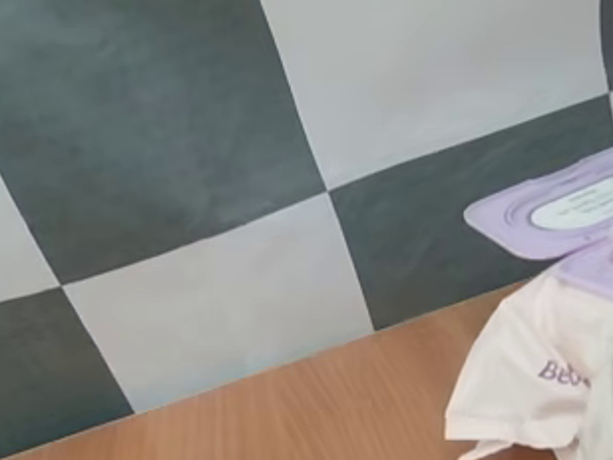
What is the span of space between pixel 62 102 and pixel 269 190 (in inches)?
4.58

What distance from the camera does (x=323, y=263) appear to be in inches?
17.41

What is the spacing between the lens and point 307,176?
427 millimetres

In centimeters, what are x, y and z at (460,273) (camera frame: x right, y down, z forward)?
(8.8, 2.6, 45.2)

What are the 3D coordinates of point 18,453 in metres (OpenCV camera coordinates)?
(-0.183, 0.141, 0.469)

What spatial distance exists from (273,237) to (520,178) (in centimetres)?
14.0

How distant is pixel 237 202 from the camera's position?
1.397ft

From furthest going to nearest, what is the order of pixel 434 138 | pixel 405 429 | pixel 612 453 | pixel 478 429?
pixel 434 138
pixel 405 429
pixel 478 429
pixel 612 453

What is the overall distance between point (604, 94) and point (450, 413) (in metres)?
0.20

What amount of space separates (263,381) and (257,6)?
0.676 feet

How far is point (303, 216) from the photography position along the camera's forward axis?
0.43 metres

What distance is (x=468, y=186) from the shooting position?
17.28 inches

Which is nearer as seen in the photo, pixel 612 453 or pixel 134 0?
pixel 612 453

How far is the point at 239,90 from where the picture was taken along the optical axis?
405 millimetres

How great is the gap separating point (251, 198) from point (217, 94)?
0.06 meters

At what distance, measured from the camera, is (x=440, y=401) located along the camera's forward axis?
0.38m

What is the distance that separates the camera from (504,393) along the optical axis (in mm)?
313

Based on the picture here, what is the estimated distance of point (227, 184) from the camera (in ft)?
1.38

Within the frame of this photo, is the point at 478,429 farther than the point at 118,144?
No

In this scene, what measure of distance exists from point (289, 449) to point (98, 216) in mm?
162

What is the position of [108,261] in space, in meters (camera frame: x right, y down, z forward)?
(-0.111, 0.018, 0.429)

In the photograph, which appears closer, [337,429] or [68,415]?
[337,429]

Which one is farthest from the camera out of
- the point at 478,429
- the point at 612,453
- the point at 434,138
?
the point at 434,138
